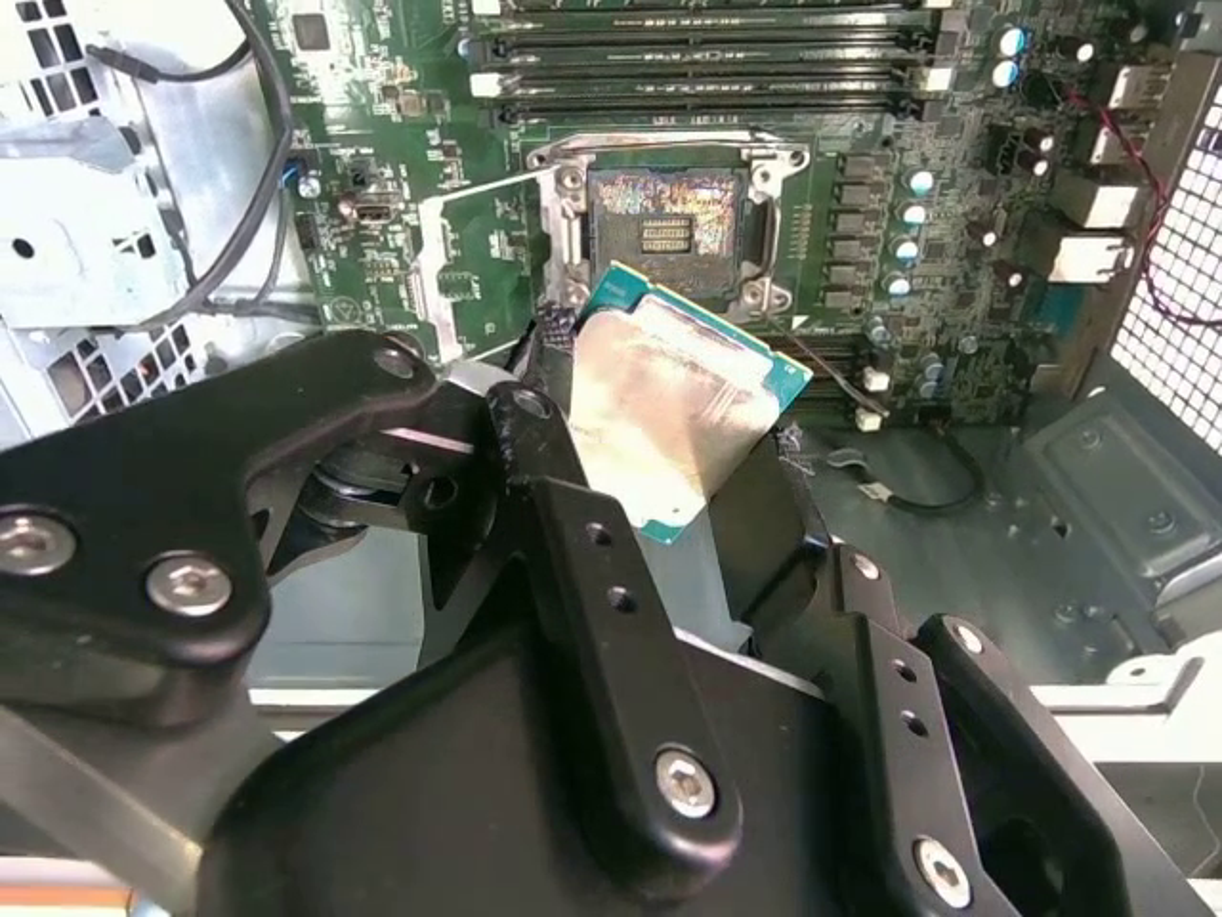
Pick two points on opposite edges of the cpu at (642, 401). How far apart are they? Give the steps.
Real span ≈ 3.8 cm
Edges: (574, 362), (741, 459)
Span in pixels = √((741 − 574)² + (459 − 362)²) = 193 px
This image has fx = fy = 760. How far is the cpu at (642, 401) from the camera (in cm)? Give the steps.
Depth = focal length × real span / span in pixels = 760 × 3.8 / 193 = 15.0 cm
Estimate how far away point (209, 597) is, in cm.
6.2
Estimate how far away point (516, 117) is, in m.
0.262
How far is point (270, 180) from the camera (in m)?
0.252
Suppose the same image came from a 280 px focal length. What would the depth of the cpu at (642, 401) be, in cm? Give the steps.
Depth = focal length × real span / span in pixels = 280 × 3.8 / 193 = 5.5 cm
